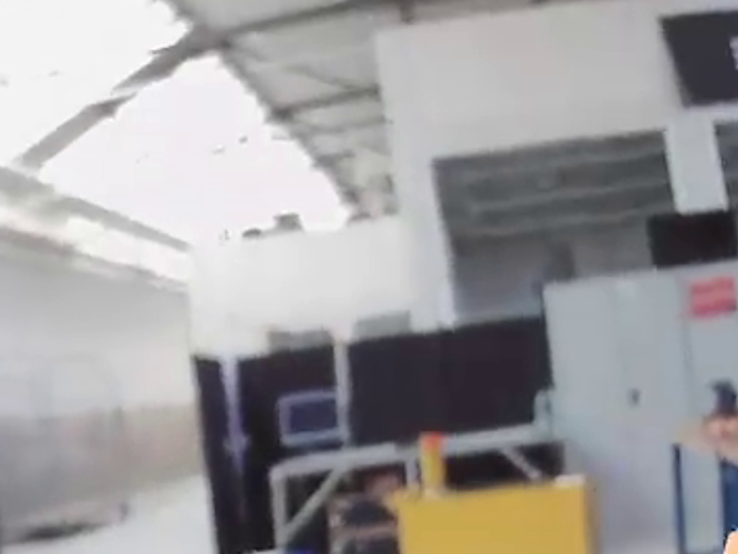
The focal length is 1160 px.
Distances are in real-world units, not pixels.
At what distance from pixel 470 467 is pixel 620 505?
87.7 cm

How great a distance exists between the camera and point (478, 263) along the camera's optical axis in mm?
6183

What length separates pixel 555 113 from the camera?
5751 millimetres

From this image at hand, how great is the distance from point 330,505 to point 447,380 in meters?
1.153

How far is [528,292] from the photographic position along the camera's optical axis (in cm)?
610.1

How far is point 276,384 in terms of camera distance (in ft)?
21.813

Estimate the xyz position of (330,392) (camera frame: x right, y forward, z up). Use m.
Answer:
(-0.219, 6.522, -0.657)

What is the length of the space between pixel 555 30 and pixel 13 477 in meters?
4.574

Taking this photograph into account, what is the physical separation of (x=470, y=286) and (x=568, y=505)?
2.587 m

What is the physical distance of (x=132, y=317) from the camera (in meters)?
8.682

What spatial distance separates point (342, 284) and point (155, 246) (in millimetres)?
1627

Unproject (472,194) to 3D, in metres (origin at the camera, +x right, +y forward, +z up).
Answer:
(0.552, 6.097, 0.444)

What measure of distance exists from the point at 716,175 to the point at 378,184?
2.853m

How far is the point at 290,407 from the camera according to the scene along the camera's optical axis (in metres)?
6.633

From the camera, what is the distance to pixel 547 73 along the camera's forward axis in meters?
5.758

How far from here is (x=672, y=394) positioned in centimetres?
584.9

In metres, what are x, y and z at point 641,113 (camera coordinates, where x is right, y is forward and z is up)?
(1.390, 5.614, 0.852)

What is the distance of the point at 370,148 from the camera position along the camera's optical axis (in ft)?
25.532
